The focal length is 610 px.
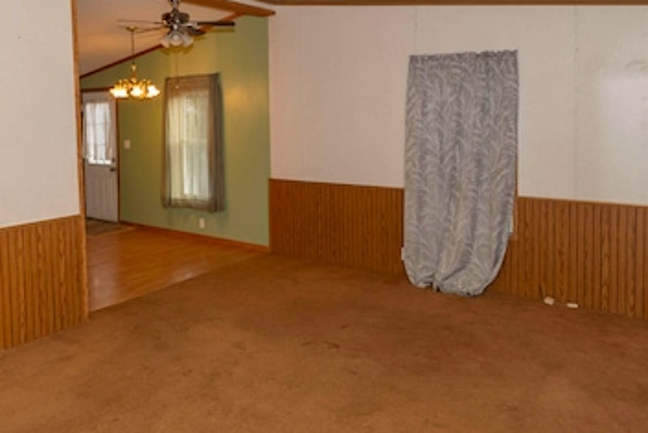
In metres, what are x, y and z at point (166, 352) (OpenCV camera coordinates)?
(-1.00, 0.85, 3.87)

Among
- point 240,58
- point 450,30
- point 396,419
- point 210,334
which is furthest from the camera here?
point 240,58

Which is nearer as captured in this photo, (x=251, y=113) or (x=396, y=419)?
(x=396, y=419)

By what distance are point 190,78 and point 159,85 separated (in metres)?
0.58

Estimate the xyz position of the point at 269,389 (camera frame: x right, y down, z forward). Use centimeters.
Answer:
(-31, 93, 342)

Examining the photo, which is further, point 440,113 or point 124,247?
point 124,247

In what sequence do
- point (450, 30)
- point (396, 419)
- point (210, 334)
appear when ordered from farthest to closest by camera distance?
1. point (450, 30)
2. point (210, 334)
3. point (396, 419)

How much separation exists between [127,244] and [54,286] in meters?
3.00

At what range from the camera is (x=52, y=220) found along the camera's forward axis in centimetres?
397

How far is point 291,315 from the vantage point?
4620 mm

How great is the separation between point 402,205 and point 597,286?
1.64m

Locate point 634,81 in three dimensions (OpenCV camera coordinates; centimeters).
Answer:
(223, -99, 464)

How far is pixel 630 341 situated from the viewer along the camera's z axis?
4354 millimetres

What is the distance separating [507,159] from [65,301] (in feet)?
11.6

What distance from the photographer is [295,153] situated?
6.21m

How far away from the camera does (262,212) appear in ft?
21.7

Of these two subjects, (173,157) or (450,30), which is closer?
(450,30)

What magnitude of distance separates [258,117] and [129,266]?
205 centimetres

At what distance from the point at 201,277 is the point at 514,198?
2.78 meters

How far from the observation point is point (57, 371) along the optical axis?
3520mm

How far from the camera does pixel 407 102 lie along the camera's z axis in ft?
17.8

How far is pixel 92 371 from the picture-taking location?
140 inches

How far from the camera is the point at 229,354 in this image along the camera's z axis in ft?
12.7
